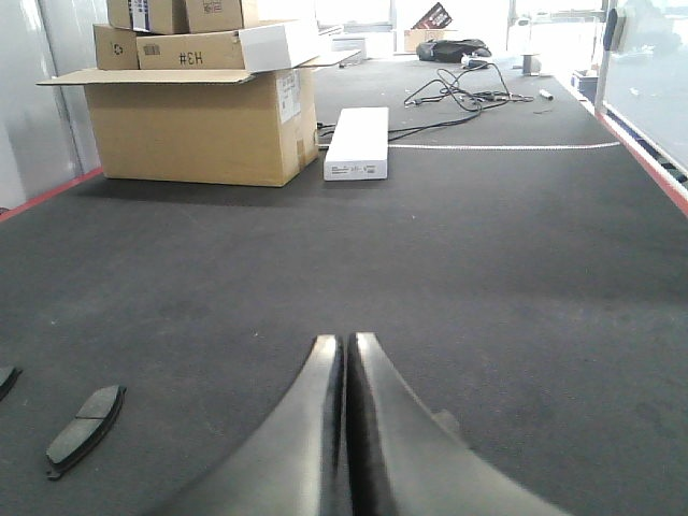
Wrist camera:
(1) Depth to pixel (424,269), please. Answer in cm. No need to be exact. Answer in a sentence.
Solution: The z-distance from the camera to pixel (424,269) is 78 centimetres.
(2) Pixel (424,269) is how far from pixel (285,291)? Answer in cm. No need to be exact. Answer in a sentence.
Solution: The estimated distance from pixel (424,269) to pixel (285,291) is 21 centimetres.
(3) Pixel (334,161) vs pixel (318,227): is the first one farther from the camera? Yes or no?
Solution: Yes.
(4) From the camera, how far is pixel (157,242)? Answer in cm. No need to be exact. Answer in a sentence.
Solution: The image puts pixel (157,242) at a depth of 92 centimetres.
(5) between pixel (6,16) and pixel (285,291) which is further from camera
Answer in a sentence.
Solution: Between pixel (285,291) and pixel (6,16), the one that lies farther from the camera is pixel (6,16).
(6) How far away from the viewer does pixel (679,148) sit? Answer in cm. No need to be exact. Answer in a sentence.
Solution: The distance from the camera to pixel (679,148) is 109 centimetres.
(7) How far off is pixel (157,242) from pixel (318,227)? Answer in cm. No need to be exact. Answer in a sentence.
Solution: distance from pixel (318,227) to pixel (157,242) is roughly 28 centimetres
(8) I need the actual distance from pixel (679,148) to pixel (6,16), not the on-screen one. Answer in cm. No need to be exact. Answer in a sentence.
Solution: The 3D distance between pixel (679,148) and pixel (6,16) comes to 141 centimetres.
